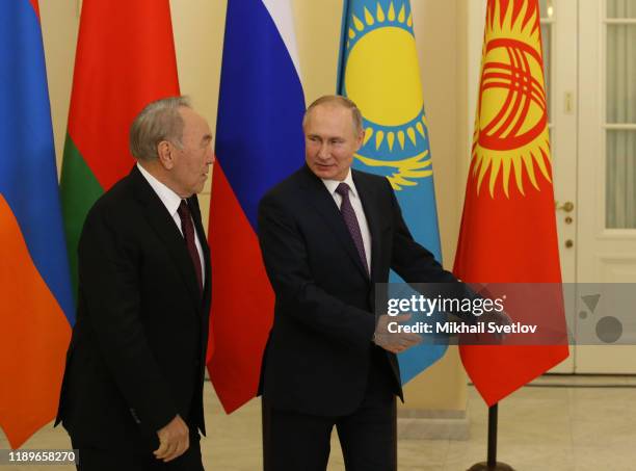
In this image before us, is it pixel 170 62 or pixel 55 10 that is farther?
pixel 55 10

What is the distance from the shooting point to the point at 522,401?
17.5ft

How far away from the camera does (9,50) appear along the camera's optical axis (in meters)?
3.17

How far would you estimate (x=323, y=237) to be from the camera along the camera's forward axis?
2502 mm

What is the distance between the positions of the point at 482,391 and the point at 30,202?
5.67 feet

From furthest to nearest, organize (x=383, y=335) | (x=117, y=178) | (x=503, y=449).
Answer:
(x=503, y=449), (x=117, y=178), (x=383, y=335)

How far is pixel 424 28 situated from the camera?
177 inches

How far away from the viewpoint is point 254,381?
11.7 ft

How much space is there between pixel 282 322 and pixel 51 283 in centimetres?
102

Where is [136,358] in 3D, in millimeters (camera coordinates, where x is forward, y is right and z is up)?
(2240, -413, -279)

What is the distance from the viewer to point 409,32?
370 centimetres

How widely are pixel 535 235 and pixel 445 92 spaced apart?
1.13m

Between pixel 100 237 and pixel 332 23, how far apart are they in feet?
9.06

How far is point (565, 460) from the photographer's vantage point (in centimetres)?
432

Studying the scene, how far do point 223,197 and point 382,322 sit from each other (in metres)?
1.36

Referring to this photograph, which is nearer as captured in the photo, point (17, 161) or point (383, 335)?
point (383, 335)

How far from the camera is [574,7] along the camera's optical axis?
18.2ft

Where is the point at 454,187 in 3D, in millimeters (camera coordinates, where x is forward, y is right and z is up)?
(4527, 629, 220)

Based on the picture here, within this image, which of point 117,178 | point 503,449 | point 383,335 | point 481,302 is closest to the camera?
point 383,335

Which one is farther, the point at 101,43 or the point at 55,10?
the point at 55,10

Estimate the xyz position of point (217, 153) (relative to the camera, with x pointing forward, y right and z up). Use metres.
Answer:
(3.61, -0.37, 0.30)

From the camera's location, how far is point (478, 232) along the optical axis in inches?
143

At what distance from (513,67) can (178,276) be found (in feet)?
5.75
